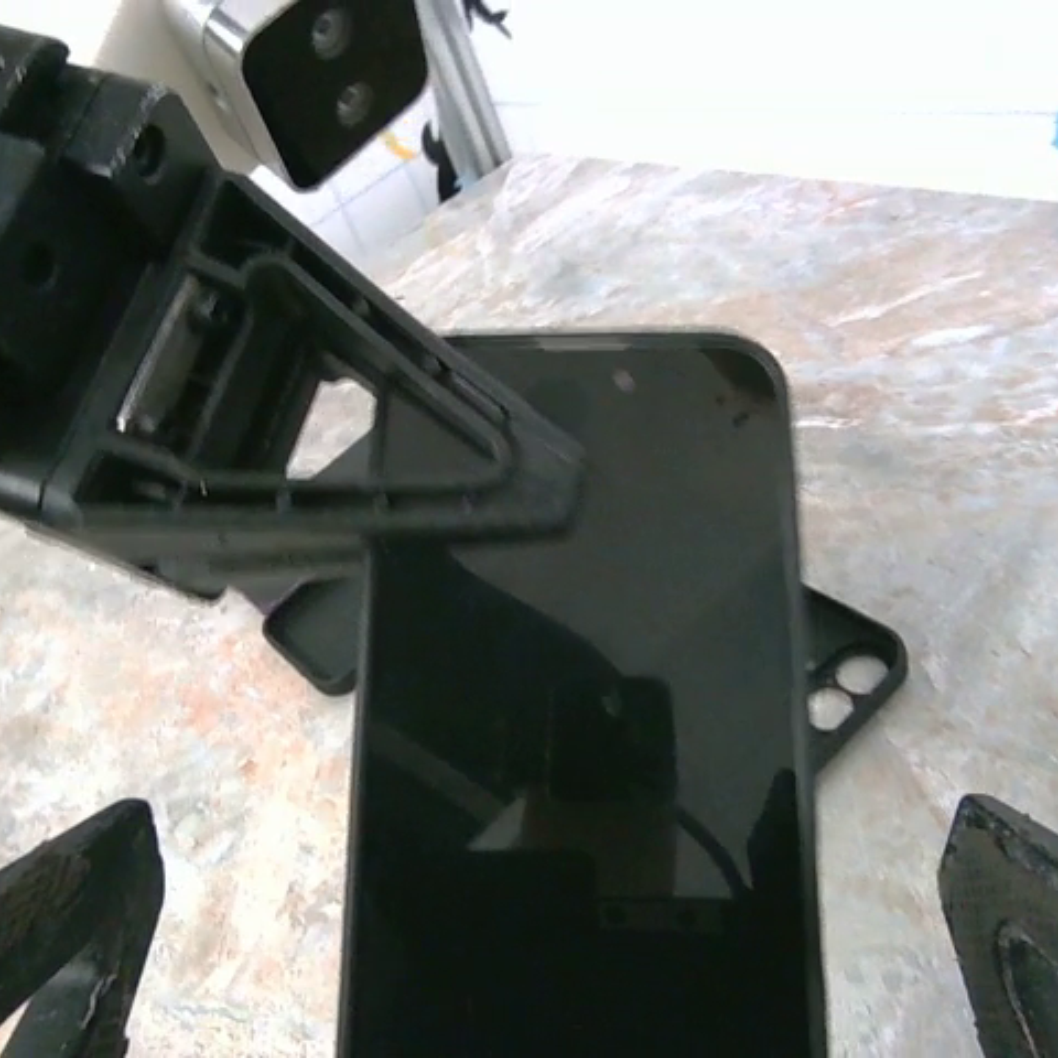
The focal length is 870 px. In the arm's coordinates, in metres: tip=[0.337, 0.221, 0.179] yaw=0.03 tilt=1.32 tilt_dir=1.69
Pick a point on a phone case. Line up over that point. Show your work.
Phone case: pixel (858, 664)
Going straight down, the gripper lands at: (656, 994)
Error right in the picture ≈ 0.053 m
Error up in the picture ≈ 0.141 m
Picture right, in the arm's axes = (cos(yaw), sin(yaw)) = (cos(0.03), sin(0.03)) = (1.000, 0.030)
Picture up, in the arm's axes = (-sin(yaw), cos(yaw)) = (-0.030, 1.000)
Move = error right · picture right + error up · picture up = 0.053 · (1.000, 0.030) + 0.141 · (-0.030, 1.000) = (0.049, 0.143) m
New position = tip + move = (0.337, 0.221) + (0.049, 0.143) = (0.386, 0.364) m
Length of the move = √(0.049² + 0.143²) = 0.151 m
Lined up to begin with (within 0.02 m)? 0.151 ≥ 0.02, so no
